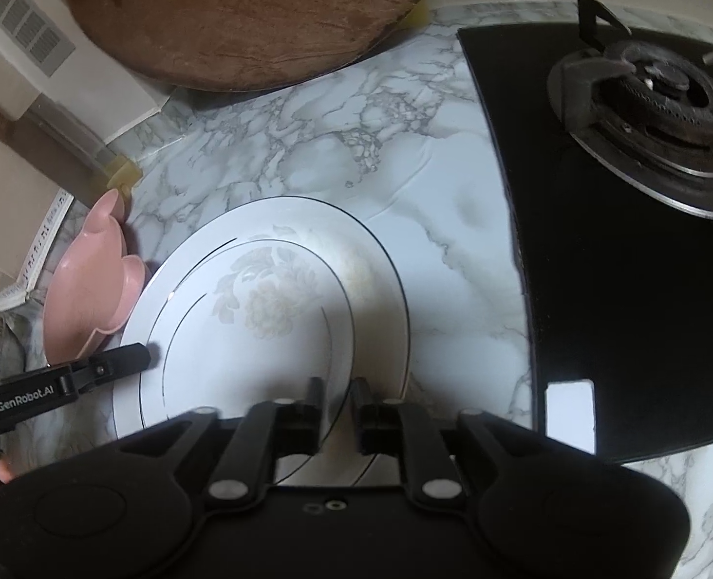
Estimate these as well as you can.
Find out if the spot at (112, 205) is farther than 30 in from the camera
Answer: no
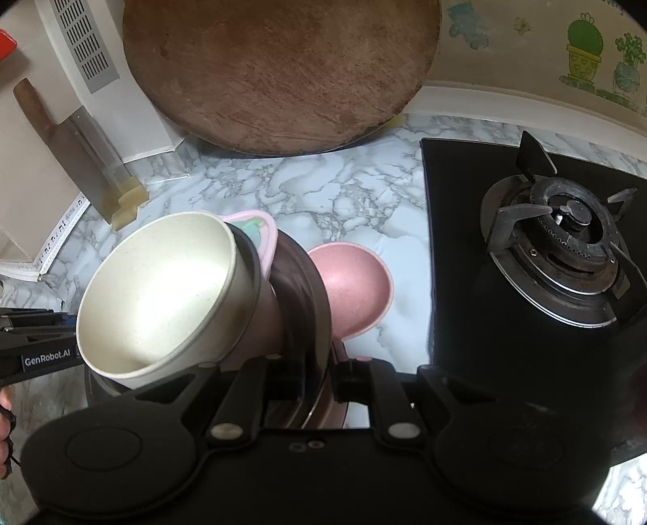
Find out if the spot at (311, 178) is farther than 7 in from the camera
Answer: yes
